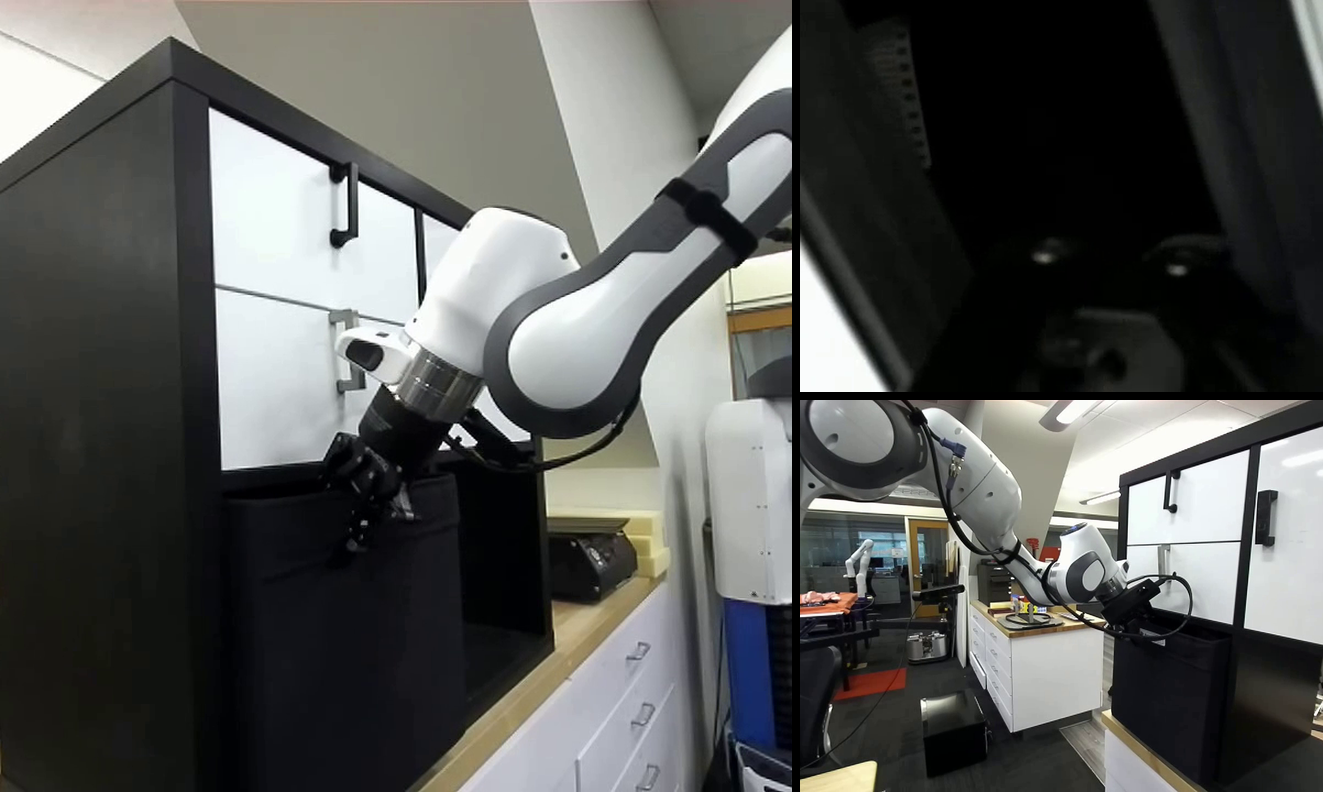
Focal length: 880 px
Next, the distance between pixel (920,205) and pixel (1255,109). (Unit: inches) Leave out the unit. 2
Depth estimate for pixel (1315,363), please. (Unit: inches) Leave out the unit. 4
Give me the depth of pixel (920,205). (Unit: inches) Leave out the unit. 5
At what distance from the camera does pixel (1294,176) appear? (Unit: inches) Leave out the unit. 5
What depth would a depth sensor at the camera report for pixel (1177,269)? (Unit: inches) Leave out the unit. 5
